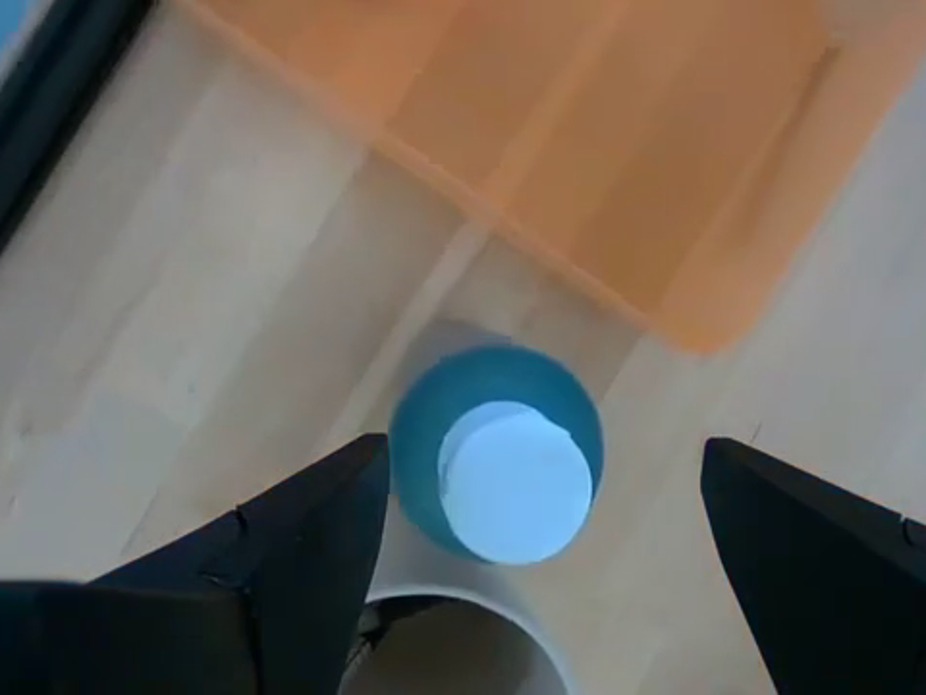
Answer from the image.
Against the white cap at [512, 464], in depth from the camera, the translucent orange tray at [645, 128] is farther.
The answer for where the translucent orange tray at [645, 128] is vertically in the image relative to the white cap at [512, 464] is up.
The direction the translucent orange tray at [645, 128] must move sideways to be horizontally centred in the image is left.
